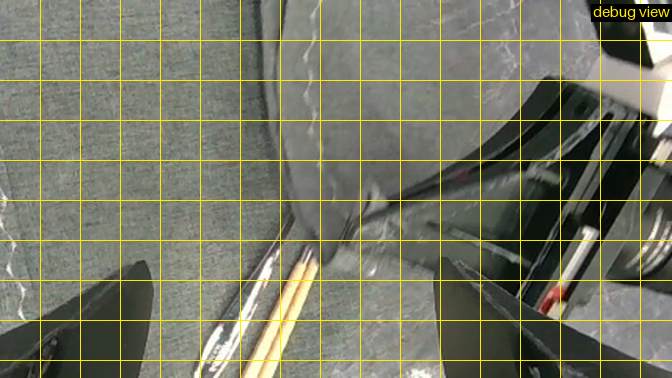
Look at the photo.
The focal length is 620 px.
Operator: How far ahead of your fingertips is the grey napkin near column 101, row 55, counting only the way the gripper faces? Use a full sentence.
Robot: Along the gripper's pointing direction, the grey napkin near column 101, row 55 lies ahead of the fingertips by 0.181 m.
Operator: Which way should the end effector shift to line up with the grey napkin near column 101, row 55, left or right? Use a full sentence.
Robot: To center on the grey napkin near column 101, row 55, the arm must translate left.
